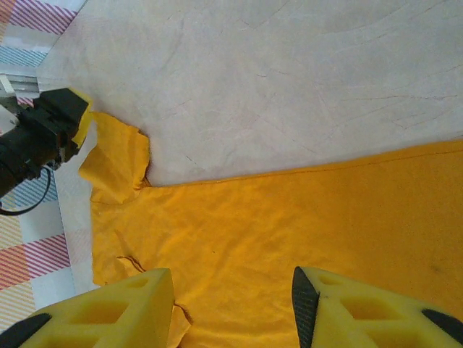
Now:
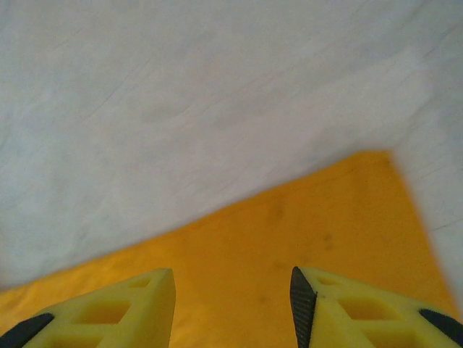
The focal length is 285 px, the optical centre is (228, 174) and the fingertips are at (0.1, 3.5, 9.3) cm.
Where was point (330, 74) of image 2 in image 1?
out of view
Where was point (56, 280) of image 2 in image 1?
[200, 188]
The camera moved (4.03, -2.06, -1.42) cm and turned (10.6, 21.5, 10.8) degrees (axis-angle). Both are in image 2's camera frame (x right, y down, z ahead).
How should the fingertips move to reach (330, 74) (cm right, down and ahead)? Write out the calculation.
Same point in image 1: out of view, so can't triangulate
Depth by eye: about 17.5 cm
Right of the camera = (x - centre x) * depth / focal length = (330 - 228) * 17.5 / 285 = 6.3 cm
Down from the camera = (y - centre y) * depth / focal length = (74 - 174) * 17.5 / 285 = -6.1 cm
From the fingertips = (right, down, depth) - fingertips = (6.3, -6.1, 17.5) - (0.1, 3.5, 9.3) = (6.2, -9.6, 8.2) cm
Between the fingers? no
